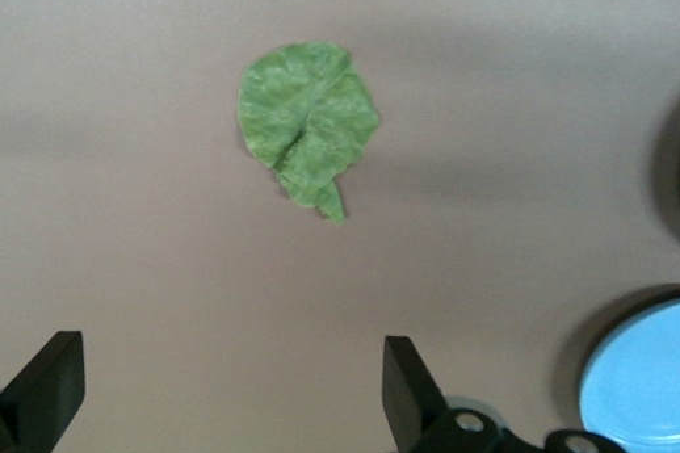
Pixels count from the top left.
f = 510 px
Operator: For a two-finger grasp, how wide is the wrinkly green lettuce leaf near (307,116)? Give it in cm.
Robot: 10.7
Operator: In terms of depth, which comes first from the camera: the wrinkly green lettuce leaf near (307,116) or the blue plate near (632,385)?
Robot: wrinkly green lettuce leaf
